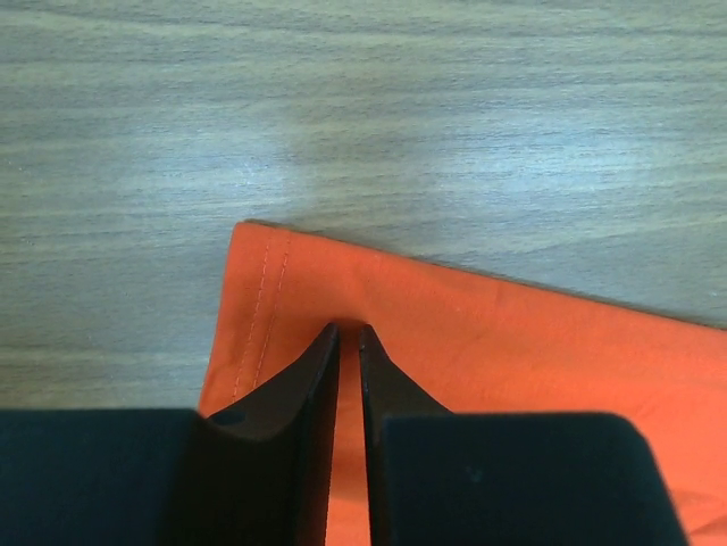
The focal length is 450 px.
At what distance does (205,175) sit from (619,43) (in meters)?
0.135

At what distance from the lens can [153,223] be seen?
14.0cm

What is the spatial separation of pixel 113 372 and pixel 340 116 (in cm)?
11.5

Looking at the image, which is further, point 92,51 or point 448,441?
point 92,51

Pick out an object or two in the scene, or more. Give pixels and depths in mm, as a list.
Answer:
- orange cloth (511, 341): 156 mm

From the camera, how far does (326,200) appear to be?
0.143 metres

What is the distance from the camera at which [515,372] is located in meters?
0.159

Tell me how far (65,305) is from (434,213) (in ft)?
0.411

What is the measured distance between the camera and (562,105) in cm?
14.1

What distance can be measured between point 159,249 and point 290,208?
44mm

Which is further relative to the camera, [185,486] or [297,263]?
[297,263]

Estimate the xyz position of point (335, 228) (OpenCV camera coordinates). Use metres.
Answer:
(-0.010, -0.016, 0.145)

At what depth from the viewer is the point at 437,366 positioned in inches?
6.16

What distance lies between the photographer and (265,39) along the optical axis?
129 mm

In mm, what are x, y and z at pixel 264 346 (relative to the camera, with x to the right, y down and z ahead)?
(-35, 23, 151)

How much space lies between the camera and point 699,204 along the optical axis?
153 mm

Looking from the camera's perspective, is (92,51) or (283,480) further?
(92,51)

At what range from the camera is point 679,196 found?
15.1cm
